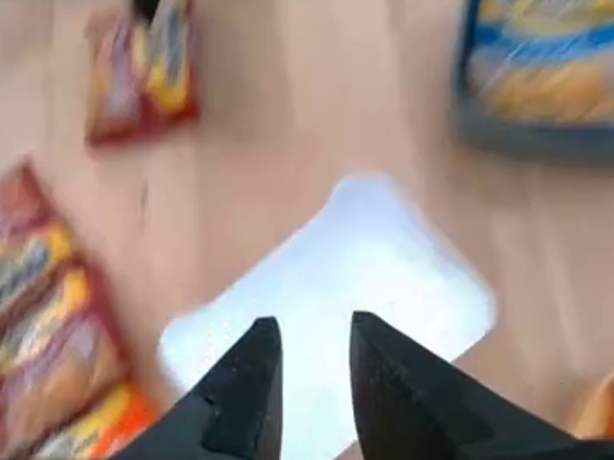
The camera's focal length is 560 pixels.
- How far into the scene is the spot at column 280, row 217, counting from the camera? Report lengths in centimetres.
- The spot at column 280, row 217 sits about 48.7 centimetres away.
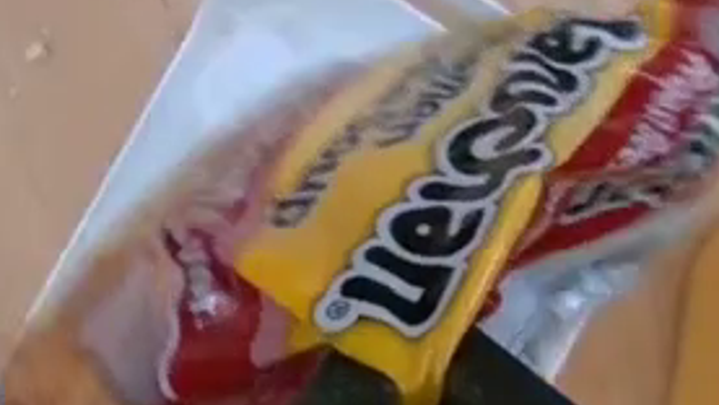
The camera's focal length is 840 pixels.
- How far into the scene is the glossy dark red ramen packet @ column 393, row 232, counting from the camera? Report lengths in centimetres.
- The glossy dark red ramen packet @ column 393, row 232 sits about 10.1 centimetres away.
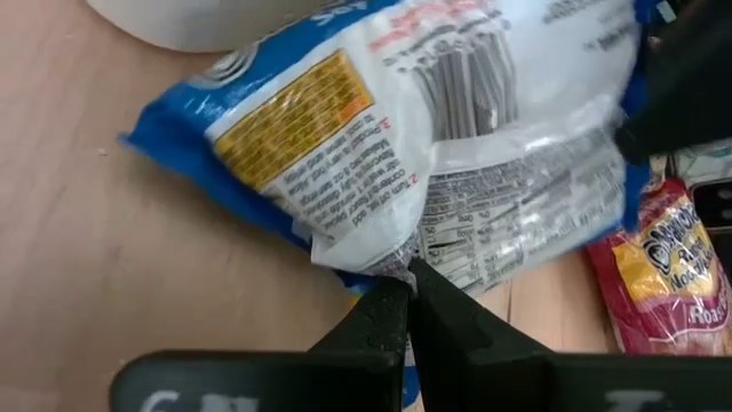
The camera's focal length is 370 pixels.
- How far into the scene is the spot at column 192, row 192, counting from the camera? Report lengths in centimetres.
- The spot at column 192, row 192 sits about 9.0 centimetres away.
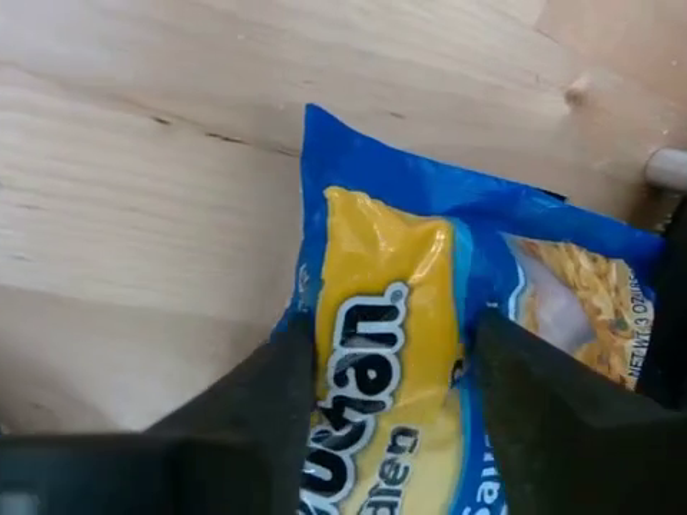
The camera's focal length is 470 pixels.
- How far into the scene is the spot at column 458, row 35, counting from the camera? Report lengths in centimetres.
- The spot at column 458, row 35 sits about 10.3 centimetres away.
